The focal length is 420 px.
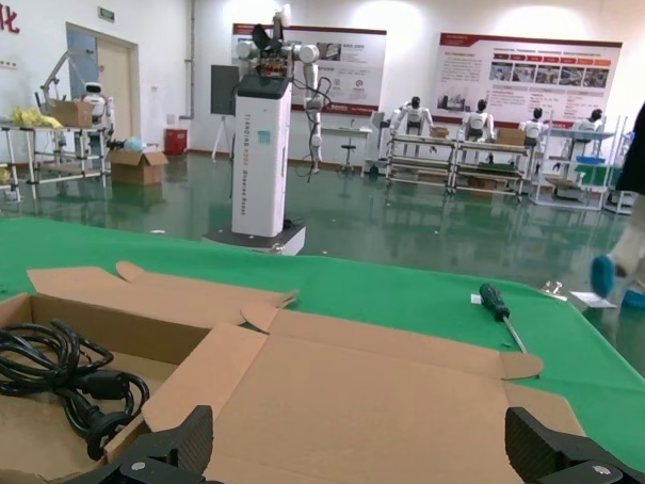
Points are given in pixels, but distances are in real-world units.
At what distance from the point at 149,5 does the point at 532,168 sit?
606.5cm

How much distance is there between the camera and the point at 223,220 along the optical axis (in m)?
3.995

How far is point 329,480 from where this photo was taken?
28.8cm

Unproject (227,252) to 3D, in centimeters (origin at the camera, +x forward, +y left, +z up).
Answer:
(82.4, 18.6, -2.0)

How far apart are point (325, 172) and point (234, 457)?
6.466 m

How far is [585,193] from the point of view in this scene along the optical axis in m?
5.697

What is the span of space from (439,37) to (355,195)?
2.861 metres

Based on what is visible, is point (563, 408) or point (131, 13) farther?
point (131, 13)

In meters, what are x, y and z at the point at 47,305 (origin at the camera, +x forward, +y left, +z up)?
(0.483, 0.319, -0.074)

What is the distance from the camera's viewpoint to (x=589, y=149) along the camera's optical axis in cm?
566.4

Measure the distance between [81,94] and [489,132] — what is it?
5540 mm

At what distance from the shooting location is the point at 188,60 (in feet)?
22.757

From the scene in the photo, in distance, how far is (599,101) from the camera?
230.92 inches

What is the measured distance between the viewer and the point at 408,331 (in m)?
0.582

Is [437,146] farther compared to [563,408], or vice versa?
[437,146]

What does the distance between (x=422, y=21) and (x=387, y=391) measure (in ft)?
22.277

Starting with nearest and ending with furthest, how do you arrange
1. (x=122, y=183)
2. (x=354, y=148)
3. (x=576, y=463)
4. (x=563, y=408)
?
(x=576, y=463)
(x=563, y=408)
(x=122, y=183)
(x=354, y=148)

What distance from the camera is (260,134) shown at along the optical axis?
2.479 metres

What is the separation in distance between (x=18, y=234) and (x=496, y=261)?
3.323m

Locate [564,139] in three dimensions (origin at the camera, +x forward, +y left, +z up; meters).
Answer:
(5.781, -3.398, 1.445)

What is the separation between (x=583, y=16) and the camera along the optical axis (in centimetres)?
569.7

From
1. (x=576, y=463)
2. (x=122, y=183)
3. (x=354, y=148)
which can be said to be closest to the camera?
(x=576, y=463)

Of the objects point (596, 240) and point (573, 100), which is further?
point (573, 100)
